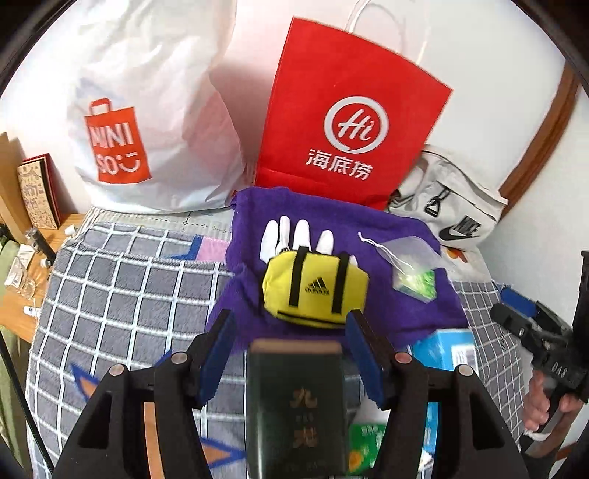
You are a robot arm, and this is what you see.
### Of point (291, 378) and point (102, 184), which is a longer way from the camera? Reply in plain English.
Point (102, 184) is the farther one.

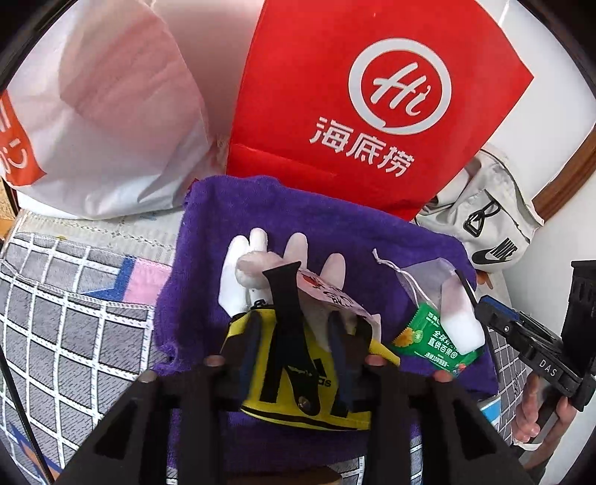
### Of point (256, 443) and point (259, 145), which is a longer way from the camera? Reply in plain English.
Point (259, 145) is the farther one.

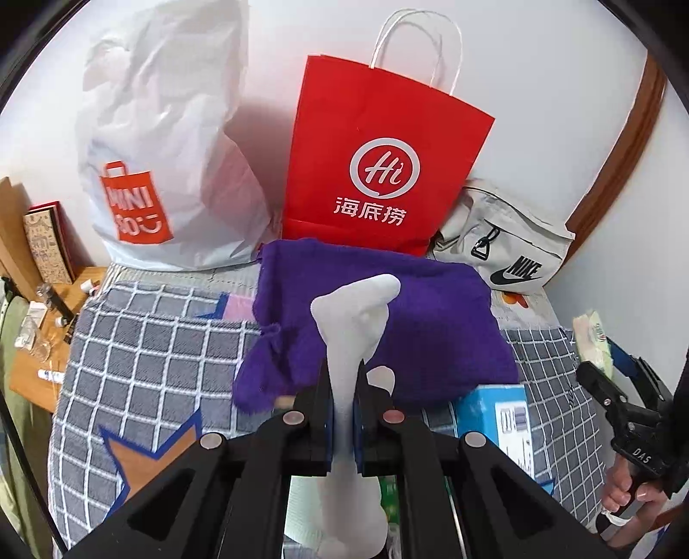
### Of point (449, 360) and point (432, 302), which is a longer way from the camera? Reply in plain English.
Point (432, 302) is the farther one.

